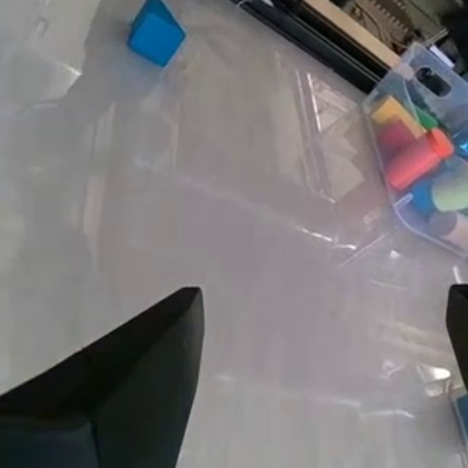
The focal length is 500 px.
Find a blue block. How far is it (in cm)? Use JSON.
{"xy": [154, 30], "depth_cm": 32.3}
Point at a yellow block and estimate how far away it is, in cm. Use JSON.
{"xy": [388, 111], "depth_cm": 50.6}
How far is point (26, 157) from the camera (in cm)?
23.7
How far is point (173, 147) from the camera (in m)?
0.310
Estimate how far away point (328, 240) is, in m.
0.369
